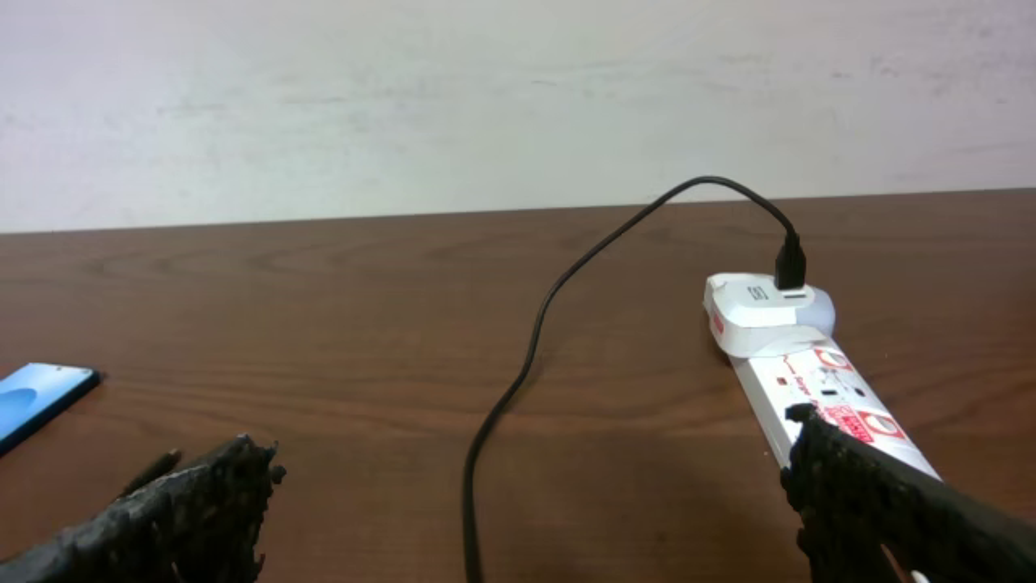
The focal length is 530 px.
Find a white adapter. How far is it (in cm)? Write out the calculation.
Location: (771, 324)
Edges: (757, 417), (848, 362)
Size in the image = √((848 − 757)² + (417 − 362)²) = 106 px
Real size ≈ 6.4 cm
Distance = focal length × real size ÷ size in the image = 530 × 6.4 ÷ 106 = 32.0 cm
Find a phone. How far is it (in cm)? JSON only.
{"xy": [44, 387], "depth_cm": 38.5}
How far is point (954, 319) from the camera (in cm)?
37.9
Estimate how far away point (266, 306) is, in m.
0.478
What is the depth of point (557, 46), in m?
0.524
